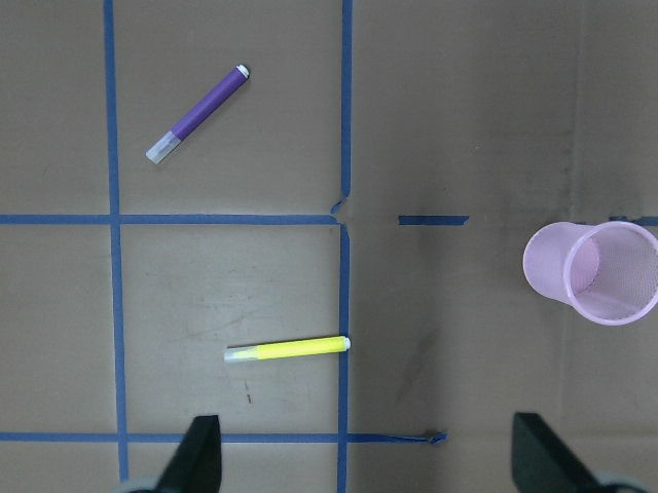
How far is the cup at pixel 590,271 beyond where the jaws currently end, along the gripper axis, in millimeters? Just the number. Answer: 342
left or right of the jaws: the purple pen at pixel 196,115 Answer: left
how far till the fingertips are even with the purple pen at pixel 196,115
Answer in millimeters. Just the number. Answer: 337
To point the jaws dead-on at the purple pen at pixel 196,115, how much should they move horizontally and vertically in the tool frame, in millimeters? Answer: left by 148, up by 157
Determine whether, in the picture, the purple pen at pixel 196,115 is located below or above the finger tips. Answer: above
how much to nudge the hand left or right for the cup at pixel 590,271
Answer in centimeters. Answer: right by 26.1
